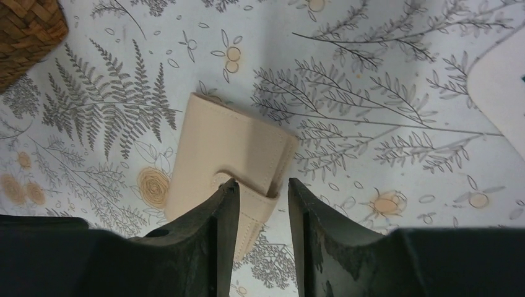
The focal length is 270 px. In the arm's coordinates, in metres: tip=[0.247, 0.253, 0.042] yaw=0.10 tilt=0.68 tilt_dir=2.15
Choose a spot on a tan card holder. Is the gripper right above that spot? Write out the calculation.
Tan card holder: at (234, 146)
Where the gripper would land: (277, 170)
Offset right in the picture ≈ -0.030 m
Offset up in the picture ≈ 0.013 m
Picture right, in the arm's axes = (cos(yaw), sin(yaw)) = (cos(0.10), sin(0.10)) = (0.995, 0.100)
Picture up, in the arm's axes = (-sin(yaw), cos(yaw)) = (-0.100, 0.995)
Move = offset right × picture right + offset up × picture up = -0.030 × (0.995, 0.100) + 0.013 × (-0.100, 0.995) = (-0.031, 0.010) m
Target = tip + move = (0.247, 0.253) + (-0.031, 0.010) = (0.216, 0.263) m
Distance to move = √((-0.031)² + 0.010²) = 0.033 m
Lined up (within 0.02 m)? 0.033 ≥ 0.02, so no
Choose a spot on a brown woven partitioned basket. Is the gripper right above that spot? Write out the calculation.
Brown woven partitioned basket: at (33, 27)
Where the gripper would land: (277, 170)
Offset right in the picture ≈ -0.180 m
Offset up in the picture ≈ 0.093 m
Picture right, in the arm's axes = (cos(yaw), sin(yaw)) = (cos(0.10), sin(0.10)) = (0.995, 0.100)
Picture up, in the arm's axes = (-sin(yaw), cos(yaw)) = (-0.100, 0.995)
Move = offset right × picture right + offset up × picture up = -0.180 × (0.995, 0.100) + 0.093 × (-0.100, 0.995) = (-0.188, 0.075) m
Target = tip + move = (0.247, 0.253) + (-0.188, 0.075) = (0.059, 0.328) m
Distance to move = √((-0.188)² + 0.075²) = 0.202 m
Lined up (within 0.02 m)? 0.202 ≥ 0.02, so no
